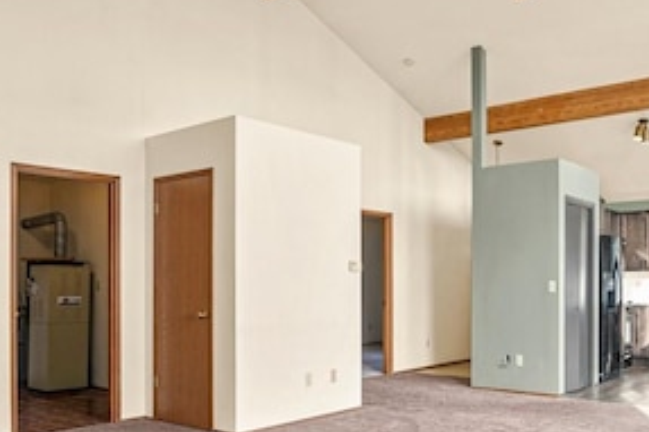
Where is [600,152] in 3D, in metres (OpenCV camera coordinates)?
(3.78, -0.84, 9.51)

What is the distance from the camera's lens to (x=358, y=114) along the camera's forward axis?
8481 millimetres

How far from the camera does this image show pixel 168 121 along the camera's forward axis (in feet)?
20.7

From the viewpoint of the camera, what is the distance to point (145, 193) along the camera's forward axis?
609 cm

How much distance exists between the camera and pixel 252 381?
5294mm

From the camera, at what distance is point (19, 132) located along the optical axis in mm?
5355

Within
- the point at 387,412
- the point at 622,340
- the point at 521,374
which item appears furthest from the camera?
the point at 622,340

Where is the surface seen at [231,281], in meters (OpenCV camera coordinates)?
(-0.69, 0.51, 5.28)

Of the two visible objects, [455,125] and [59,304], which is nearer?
[59,304]

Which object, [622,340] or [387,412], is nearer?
[387,412]

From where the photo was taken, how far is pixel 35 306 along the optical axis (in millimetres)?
7249

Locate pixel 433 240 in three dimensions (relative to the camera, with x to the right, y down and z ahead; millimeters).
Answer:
(1479, 359, 9387)

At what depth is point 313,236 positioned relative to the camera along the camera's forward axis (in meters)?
5.91

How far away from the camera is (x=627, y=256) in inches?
398

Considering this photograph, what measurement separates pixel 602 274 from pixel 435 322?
228 centimetres

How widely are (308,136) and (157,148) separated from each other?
50.1 inches

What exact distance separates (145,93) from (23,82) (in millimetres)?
1041

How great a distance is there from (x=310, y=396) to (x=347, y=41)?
4.39 meters

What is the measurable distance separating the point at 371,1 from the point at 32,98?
143 inches

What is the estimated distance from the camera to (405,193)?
356 inches

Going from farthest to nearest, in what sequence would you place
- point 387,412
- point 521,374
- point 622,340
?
1. point 622,340
2. point 521,374
3. point 387,412

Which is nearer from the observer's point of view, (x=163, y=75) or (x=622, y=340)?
(x=163, y=75)

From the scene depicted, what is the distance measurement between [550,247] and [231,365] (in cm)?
357
